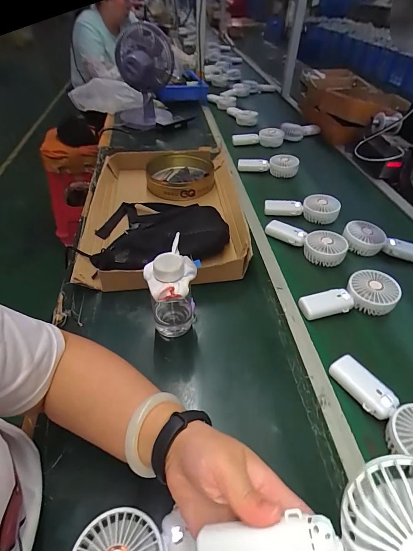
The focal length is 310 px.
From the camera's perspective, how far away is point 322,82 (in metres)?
1.267

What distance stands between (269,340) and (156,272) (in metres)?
0.222

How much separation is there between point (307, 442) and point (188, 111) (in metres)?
1.145

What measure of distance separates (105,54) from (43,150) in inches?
18.87

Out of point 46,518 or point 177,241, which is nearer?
point 46,518

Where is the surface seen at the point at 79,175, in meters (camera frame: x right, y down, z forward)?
(-0.567, -0.446, 1.397)

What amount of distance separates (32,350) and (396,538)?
1.048ft

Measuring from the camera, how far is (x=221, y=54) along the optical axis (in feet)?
5.609

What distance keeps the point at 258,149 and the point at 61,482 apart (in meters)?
1.068

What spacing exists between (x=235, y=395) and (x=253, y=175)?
0.699 m

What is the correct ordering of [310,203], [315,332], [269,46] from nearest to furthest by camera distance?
1. [315,332]
2. [310,203]
3. [269,46]

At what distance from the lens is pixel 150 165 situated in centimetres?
86.3

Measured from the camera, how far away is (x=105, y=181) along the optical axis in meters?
0.862

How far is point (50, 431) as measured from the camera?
41.6cm

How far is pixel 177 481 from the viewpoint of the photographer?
26.4 centimetres

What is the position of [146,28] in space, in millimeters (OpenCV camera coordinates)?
(-182, -749, 952)

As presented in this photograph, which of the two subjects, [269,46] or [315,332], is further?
[269,46]

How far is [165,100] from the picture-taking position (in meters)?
1.169

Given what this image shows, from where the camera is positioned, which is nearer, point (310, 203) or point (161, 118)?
point (310, 203)

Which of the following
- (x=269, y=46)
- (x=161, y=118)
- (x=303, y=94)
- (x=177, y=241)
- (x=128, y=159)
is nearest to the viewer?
(x=177, y=241)

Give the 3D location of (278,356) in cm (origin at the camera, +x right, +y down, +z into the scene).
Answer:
(11.5, 12.9, 49.9)

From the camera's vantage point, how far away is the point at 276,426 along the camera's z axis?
1.402 feet

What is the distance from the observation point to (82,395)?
321mm
